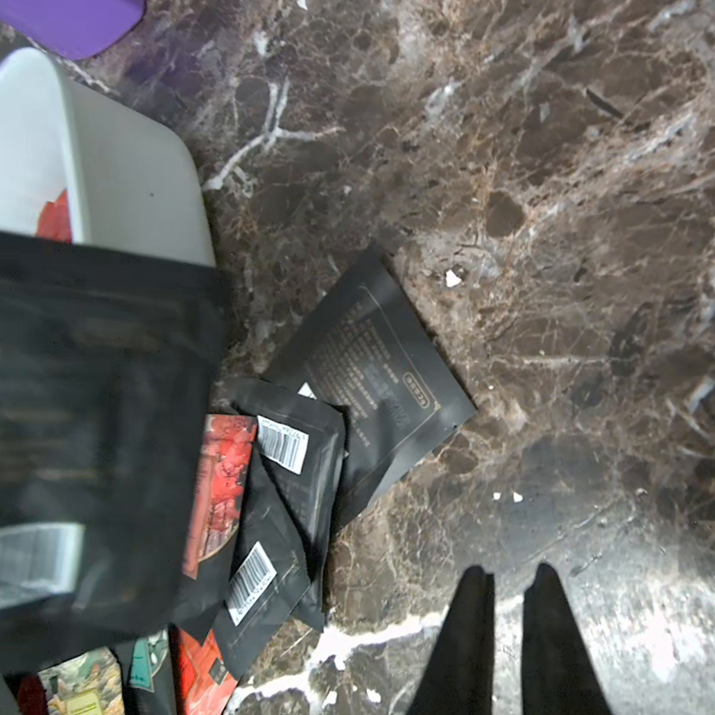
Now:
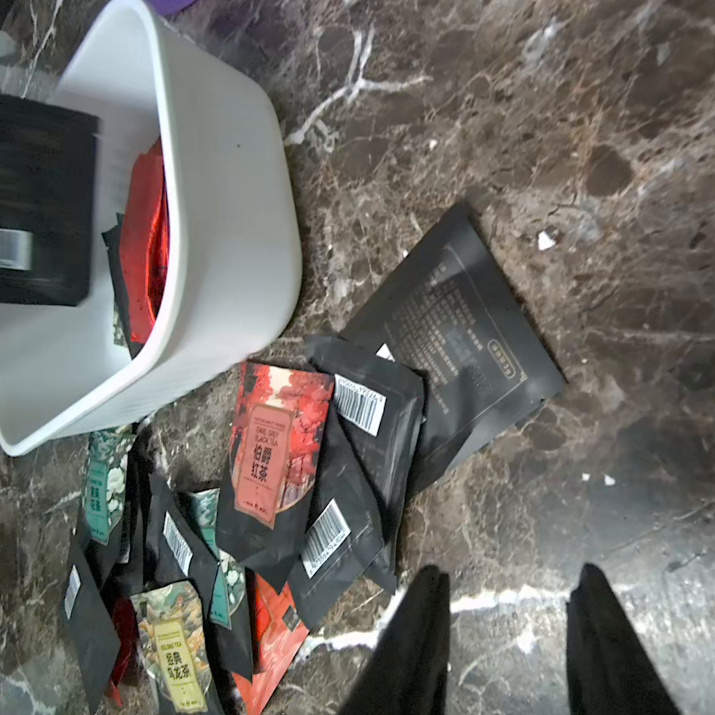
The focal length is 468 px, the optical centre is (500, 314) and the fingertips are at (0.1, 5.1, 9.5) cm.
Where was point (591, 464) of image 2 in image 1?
[501, 483]
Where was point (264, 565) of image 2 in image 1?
[188, 618]
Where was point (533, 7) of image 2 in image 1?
[433, 68]
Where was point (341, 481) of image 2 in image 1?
[265, 523]
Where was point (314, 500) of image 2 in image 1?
[238, 545]
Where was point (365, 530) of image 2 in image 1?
[291, 570]
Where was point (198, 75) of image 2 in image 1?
[108, 125]
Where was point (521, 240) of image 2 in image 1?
[431, 279]
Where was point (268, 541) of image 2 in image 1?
[191, 592]
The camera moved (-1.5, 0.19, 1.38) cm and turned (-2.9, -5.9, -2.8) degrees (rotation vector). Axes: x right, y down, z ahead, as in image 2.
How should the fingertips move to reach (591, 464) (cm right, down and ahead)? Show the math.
Same point in image 1: (501, 483)
Lens distortion: small
With the camera's turn undone = (501, 483) rotated by (2.9, 5.9, 2.8) degrees = (541, 458)
Shift in x = 541 - 591 = -50 px
Pixels from centre = 541 - 500 = 41 px
Depth = (focal length × move right - pixels from centre × move ahead) / shift = (468 × (-1.5) - 41 × 1.38) / (-50) = (-702 - 56.58) / (-50) = -758.58 / (-50) = 15.2 cm
Right of the camera ≈ 3.0 cm
Down from the camera ≈ 4.5 cm
Offset = (right, down, depth) - fingertips = (3.0, 4.5, 15.2) - (0.1, 5.1, 9.5) = (2.9, -0.6, 5.7) cm
Is that point where the fingertips would close? no
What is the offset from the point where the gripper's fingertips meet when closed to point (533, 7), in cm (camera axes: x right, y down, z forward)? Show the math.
Same point in image 1: (433, 68)
Lens distortion: small
With the camera's turn undone = (433, 68) rotated by (2.9, 5.9, 2.8) degrees = (493, 37)
Shift in x = 493 - 533 = -40 px
Pixels from centre = 493 - 500 = -7 px
Depth = (focal length × move right - pixels from centre × move ahead) / shift = (468 × (-1.5) - (-7) × 1.38) / (-40) = (-702 - (-9.66)) / (-40) = -692.34 / (-40) = 17.3 cm
Right of the camera ≈ 1.2 cm
Down from the camera ≈ -10.6 cm
Offset = (right, down, depth) - fingertips = (1.2, -10.6, 17.3) - (0.1, 5.1, 9.5) = (1.1, -15.7, 7.8) cm
Is that point where the fingertips would close? no
